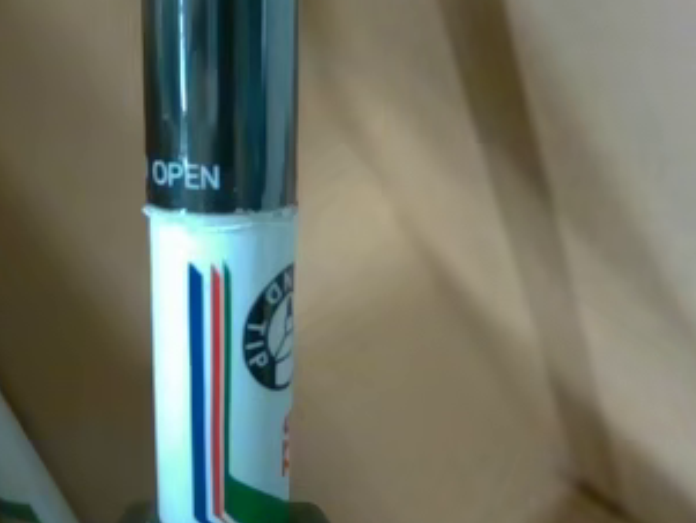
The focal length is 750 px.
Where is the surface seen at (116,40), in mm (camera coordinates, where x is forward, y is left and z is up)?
(176, 56, 54)

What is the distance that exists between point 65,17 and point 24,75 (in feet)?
0.057

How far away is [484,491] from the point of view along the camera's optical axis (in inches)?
8.26

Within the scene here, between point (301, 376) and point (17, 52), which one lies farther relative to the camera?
point (301, 376)

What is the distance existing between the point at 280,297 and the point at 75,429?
13.1 cm

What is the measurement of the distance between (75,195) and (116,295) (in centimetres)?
2.7

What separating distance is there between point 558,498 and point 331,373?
71 mm

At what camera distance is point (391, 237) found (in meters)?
0.197

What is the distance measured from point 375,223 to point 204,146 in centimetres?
13.0

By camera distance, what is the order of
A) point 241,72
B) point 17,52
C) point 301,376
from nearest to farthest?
point 241,72 < point 17,52 < point 301,376

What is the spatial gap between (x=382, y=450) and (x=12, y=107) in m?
0.129

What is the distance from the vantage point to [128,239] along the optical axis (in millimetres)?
181

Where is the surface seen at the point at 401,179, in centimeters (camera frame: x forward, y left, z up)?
(18.6, -1.2, 2.0)

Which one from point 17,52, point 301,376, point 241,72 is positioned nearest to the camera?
point 241,72

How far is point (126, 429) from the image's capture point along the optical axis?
7.24 inches

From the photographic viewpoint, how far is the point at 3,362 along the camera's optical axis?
6.90 inches

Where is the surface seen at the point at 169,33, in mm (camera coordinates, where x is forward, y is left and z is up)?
(66, 16, 21)

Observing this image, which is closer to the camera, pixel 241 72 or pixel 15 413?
pixel 241 72

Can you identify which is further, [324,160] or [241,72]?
[324,160]

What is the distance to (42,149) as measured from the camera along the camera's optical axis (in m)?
0.174

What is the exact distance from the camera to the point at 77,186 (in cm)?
17.7

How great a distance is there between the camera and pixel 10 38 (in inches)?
6.72

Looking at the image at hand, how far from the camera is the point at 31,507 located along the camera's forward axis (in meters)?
0.168
